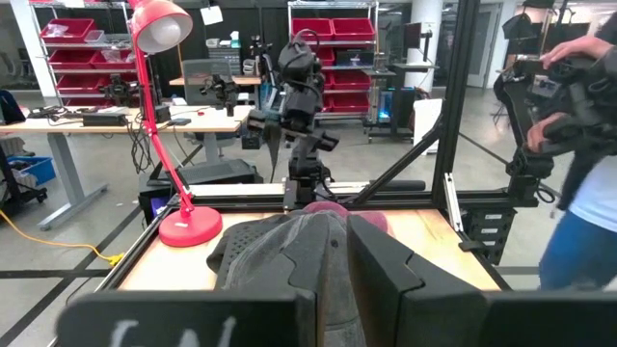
In three-dimensional space, how far apart are the spot at pixel [494, 121] and the spot at pixel [148, 195]? (in meters) Reply in plain English.
My estimate is 5.03 m.
In this picture, how far from the camera is the spot at pixel [148, 195]? (in meters) Reply in plain English.
1.34 m from the camera.
Is it more than 2.3 m from the camera to the spot at pixel [370, 86]? Yes or no?
Yes
So how far away from us is the spot at pixel [146, 27] in this picture? (in meters) Reply in plain English.
Looks like 0.58 m.
Depth to the spot at pixel [494, 121], please. (in meters) Reply in plain English.
I'd estimate 4.80 m.
Guess how far the spot at pixel [352, 123] is from the lens. (in meters) Reply in plain English.
Maybe 4.61 m.
